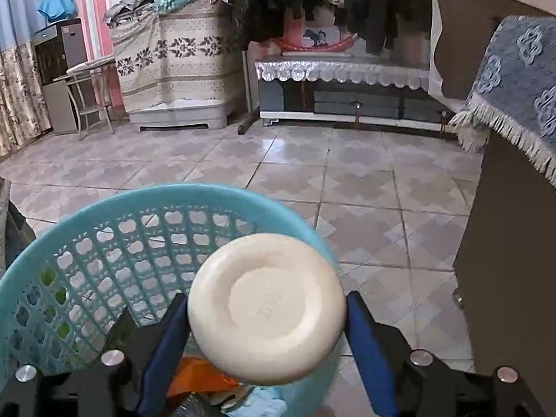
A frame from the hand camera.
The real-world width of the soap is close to 57 millimetres.
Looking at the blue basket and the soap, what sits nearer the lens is the soap.
